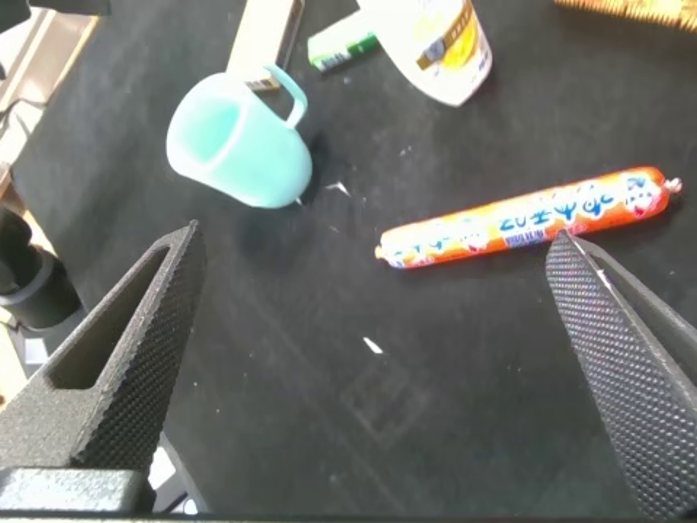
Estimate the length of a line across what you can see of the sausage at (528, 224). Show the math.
Physical size ≈ 2.9 cm
Endpoints: (522, 194), (533, 242)
Size in pixels = √((533 - 522)² + (242 - 194)²) = 49 px
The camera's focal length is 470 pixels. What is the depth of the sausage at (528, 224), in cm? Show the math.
Distance = focal length · physical size / size in pixels = 470 · 2.9 / 49 = 27.8 cm
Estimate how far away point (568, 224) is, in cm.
26.5
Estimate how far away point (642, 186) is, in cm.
24.8
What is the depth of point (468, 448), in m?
0.279
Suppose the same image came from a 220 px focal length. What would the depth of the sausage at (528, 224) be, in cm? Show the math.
Distance = focal length · physical size / size in pixels = 220 · 2.9 / 49 = 13.0 cm
